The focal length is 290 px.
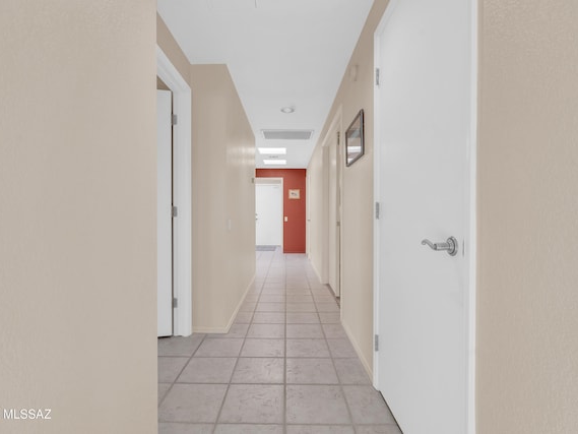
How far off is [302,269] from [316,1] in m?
4.56

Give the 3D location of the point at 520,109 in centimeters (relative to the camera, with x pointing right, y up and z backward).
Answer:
(55, 26, -70)

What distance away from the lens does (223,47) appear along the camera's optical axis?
2.34 metres

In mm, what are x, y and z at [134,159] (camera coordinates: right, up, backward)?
(-546, 205, -1034)

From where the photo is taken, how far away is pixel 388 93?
1.61 m

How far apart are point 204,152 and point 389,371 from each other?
7.16 ft

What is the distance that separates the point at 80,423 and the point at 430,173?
53.4 inches

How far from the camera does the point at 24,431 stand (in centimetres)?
60

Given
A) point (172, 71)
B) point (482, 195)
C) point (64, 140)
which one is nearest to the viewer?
point (64, 140)

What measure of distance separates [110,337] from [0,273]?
0.43m

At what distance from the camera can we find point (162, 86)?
2648mm

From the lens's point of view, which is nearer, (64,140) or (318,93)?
(64,140)

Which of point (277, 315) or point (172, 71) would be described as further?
point (277, 315)

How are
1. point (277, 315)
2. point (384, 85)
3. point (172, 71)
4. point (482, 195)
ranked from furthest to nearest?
point (277, 315) > point (172, 71) > point (384, 85) > point (482, 195)

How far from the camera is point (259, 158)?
254 inches

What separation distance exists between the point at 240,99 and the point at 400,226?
2597 mm

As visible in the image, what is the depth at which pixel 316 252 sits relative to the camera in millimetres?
5479

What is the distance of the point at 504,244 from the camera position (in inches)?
29.9

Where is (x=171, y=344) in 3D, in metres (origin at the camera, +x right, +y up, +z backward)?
(-0.98, -1.05, -2.43)

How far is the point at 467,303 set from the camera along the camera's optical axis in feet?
2.94

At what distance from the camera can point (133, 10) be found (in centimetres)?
102

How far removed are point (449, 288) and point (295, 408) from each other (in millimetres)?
1139
